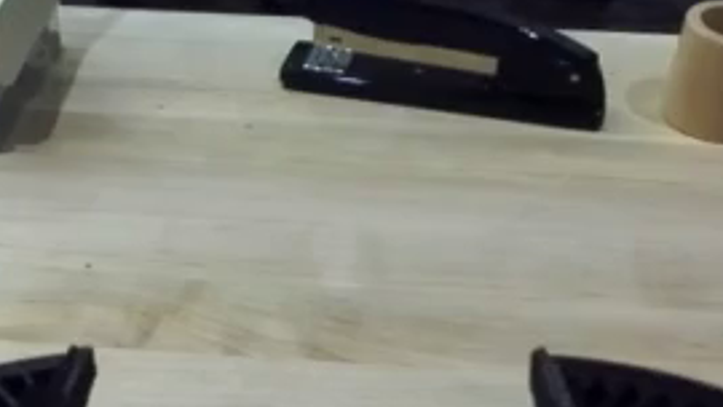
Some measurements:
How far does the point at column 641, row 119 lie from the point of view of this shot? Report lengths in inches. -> 22.7 inches
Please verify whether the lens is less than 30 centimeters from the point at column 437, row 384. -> no
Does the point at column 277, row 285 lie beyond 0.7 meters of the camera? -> no
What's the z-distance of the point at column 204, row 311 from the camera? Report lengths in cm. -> 42.1 centimeters
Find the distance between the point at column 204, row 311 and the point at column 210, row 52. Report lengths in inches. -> 9.4 inches
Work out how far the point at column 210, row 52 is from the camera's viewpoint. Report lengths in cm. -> 61.3 centimeters
